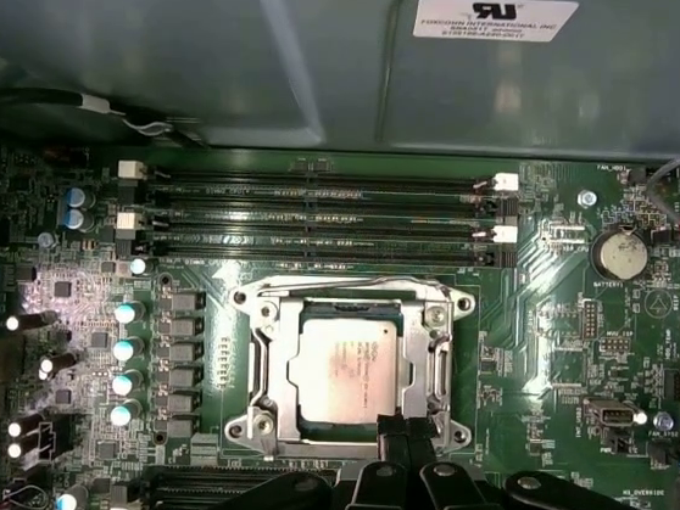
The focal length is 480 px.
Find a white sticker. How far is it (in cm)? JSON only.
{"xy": [445, 17], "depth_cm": 9.6}
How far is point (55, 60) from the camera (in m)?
0.132
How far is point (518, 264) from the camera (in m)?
0.208
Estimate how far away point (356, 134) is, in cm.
18.3
